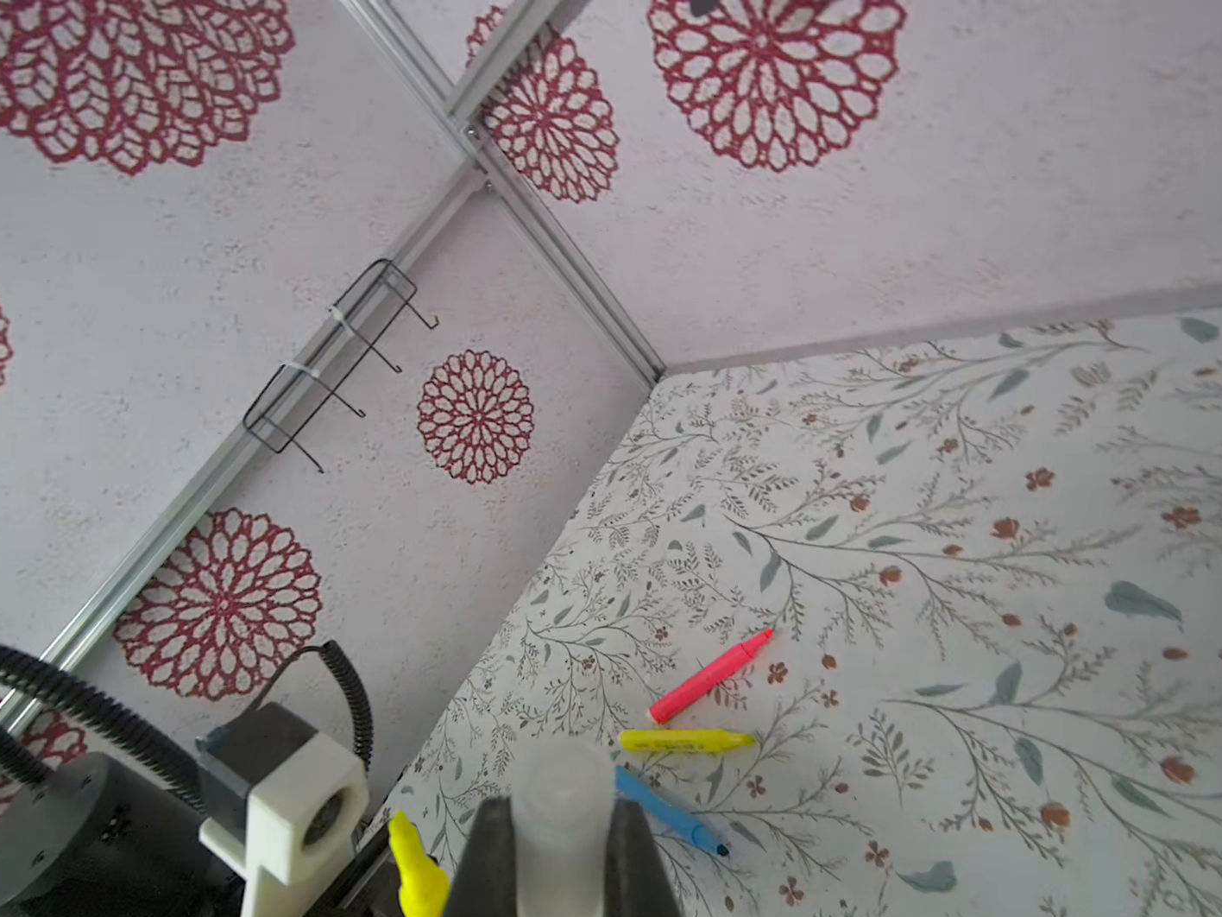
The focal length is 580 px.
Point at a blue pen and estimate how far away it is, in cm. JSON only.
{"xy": [674, 822], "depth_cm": 41.2}
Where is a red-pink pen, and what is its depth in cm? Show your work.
Position in the image: (737, 656)
Endpoints: (652, 718), (773, 631)
Apparent span = √((773 − 652)² + (718 − 631)²) = 149 px
Real span ≈ 11.9 cm
Distance from the camera = focal length × real span ÷ apparent span = 580 × 11.9 ÷ 149 = 46.3 cm
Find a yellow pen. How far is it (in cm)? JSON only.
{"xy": [633, 739], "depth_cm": 48.0}
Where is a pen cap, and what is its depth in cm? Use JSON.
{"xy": [564, 774], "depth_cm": 8.8}
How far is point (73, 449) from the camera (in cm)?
58.5
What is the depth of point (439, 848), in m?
0.58
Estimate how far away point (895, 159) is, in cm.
47.1
